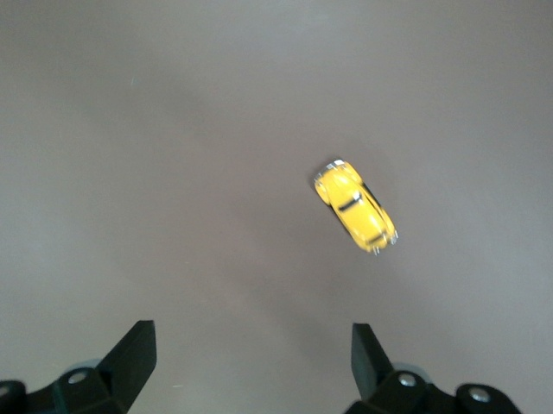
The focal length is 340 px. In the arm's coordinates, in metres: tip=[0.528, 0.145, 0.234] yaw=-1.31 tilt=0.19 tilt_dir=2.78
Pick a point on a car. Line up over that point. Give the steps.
Car: at (354, 205)
Going straight down, the gripper lands at: (290, 205)
Offset right in the picture ≈ 0.069 m
Offset up in the picture ≈ 0.011 m
Picture right, in the arm's axes = (cos(yaw), sin(yaw)) = (cos(-1.31), sin(-1.31)) = (0.258, -0.966)
Picture up, in the arm's axes = (-sin(yaw), cos(yaw)) = (0.966, 0.258)
Move = offset right · picture right + offset up · picture up = 0.069 · (0.258, -0.966) + 0.011 · (0.966, 0.258) = (0.028, -0.064) m
Goal = tip + move = (0.528, 0.145) + (0.028, -0.064) = (0.556, 0.081) m
Distance to move = √(0.028² + (-0.064)²) = 0.070 m
Lined up before the move (within 0.02 m)? 0.070 ≥ 0.02, so no
